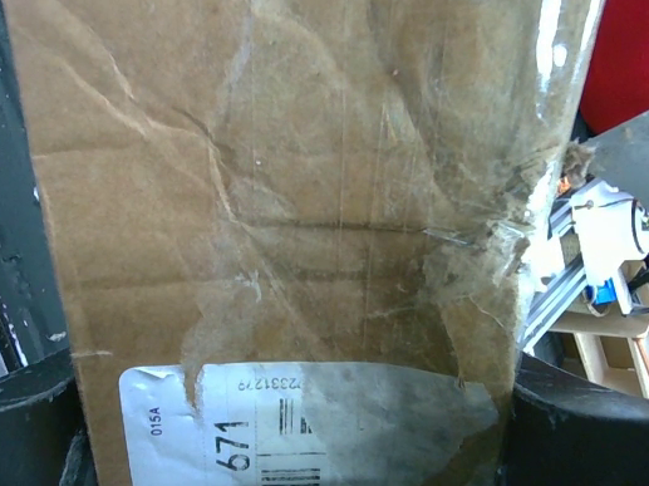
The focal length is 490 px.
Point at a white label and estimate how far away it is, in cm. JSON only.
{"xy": [291, 450], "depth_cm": 8.1}
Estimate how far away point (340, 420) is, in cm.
7.9
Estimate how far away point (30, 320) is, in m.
0.296
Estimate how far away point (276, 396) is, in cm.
7.7
